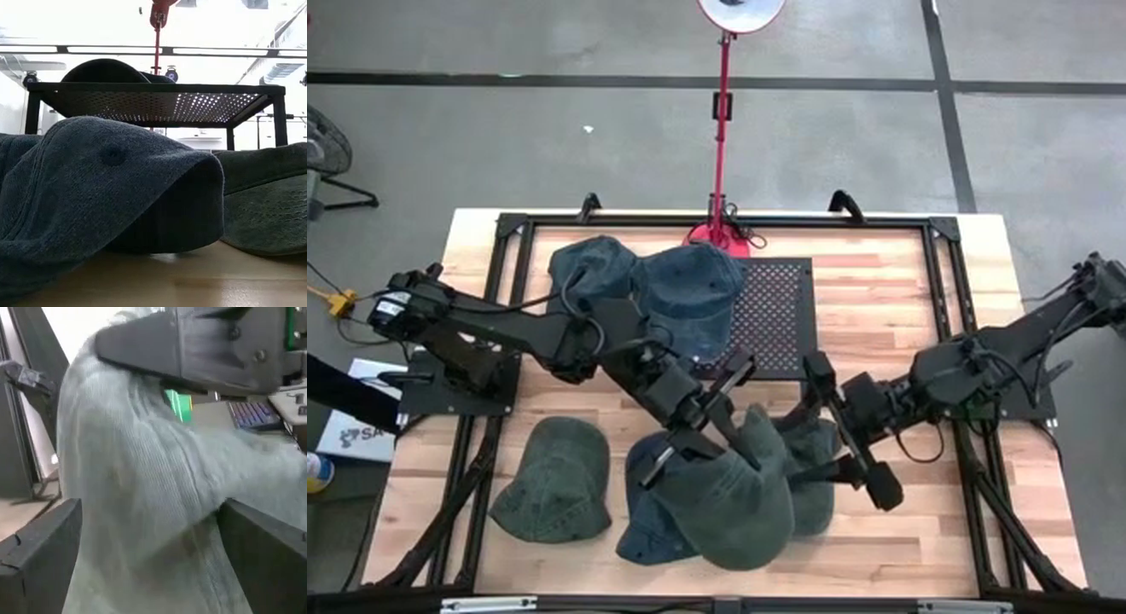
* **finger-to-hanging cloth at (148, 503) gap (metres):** 0.004
